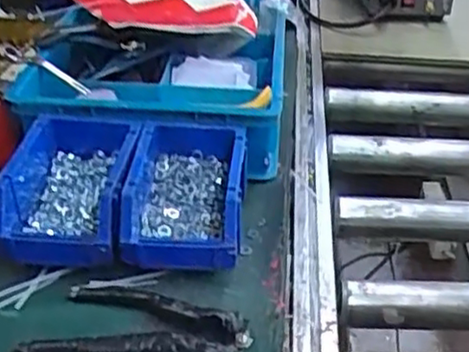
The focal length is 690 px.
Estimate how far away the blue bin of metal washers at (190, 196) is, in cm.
66.2
